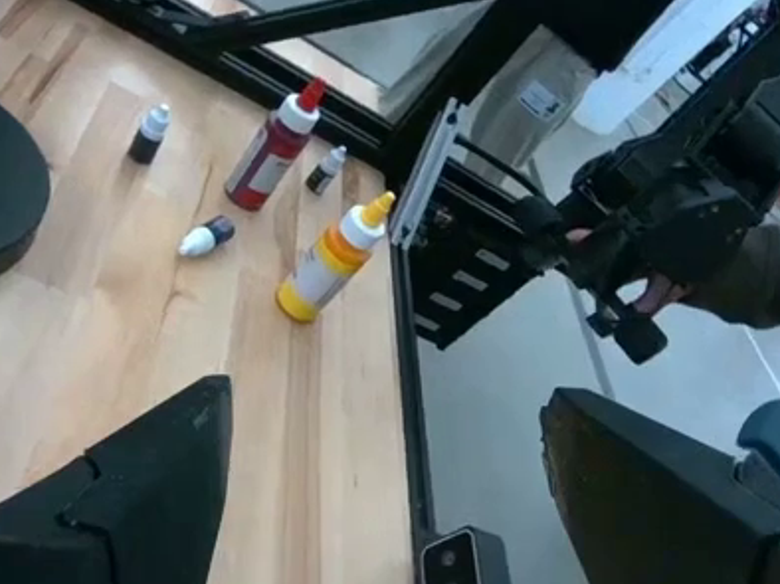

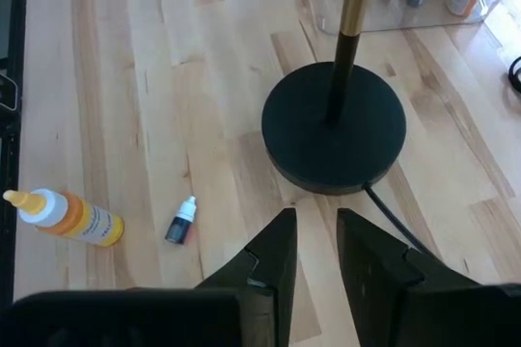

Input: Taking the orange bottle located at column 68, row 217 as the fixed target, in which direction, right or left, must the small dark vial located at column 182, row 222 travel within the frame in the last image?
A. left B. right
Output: A
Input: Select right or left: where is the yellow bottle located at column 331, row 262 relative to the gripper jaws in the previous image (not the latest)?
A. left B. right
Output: A
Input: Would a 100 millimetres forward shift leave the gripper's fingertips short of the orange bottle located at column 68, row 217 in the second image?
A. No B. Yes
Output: B
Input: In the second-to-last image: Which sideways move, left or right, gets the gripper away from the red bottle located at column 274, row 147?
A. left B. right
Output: B
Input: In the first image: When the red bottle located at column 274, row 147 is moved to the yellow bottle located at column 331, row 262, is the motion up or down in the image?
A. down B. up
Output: A
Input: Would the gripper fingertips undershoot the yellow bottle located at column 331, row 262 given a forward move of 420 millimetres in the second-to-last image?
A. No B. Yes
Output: A
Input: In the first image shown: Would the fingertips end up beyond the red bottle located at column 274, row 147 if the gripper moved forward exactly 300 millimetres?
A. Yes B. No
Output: B
